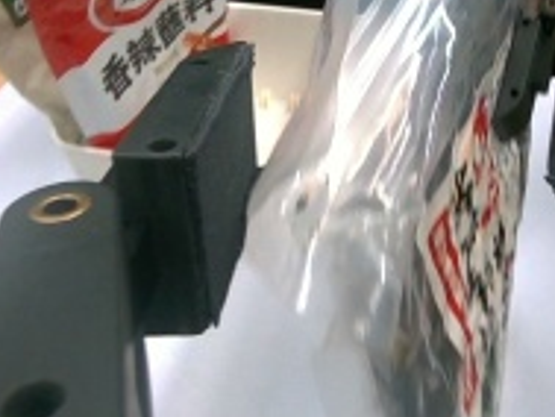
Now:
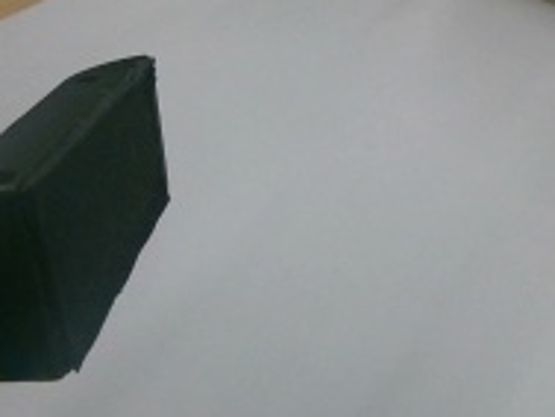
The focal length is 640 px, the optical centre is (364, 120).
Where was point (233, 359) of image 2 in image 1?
out of view
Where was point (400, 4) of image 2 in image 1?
hidden
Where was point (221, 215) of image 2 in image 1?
out of view
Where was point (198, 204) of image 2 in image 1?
out of view
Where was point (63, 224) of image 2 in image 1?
on the gripper
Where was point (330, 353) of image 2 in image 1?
out of view
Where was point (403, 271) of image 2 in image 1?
out of view
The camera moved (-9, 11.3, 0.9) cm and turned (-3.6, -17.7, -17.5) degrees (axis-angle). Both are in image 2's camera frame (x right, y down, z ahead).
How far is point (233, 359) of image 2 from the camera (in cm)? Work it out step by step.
In image 1: out of view, so can't triangulate
Depth ≈ 23.4 cm
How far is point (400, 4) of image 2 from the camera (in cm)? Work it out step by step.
In image 1: hidden, so can't triangulate
Depth ≈ 43.2 cm
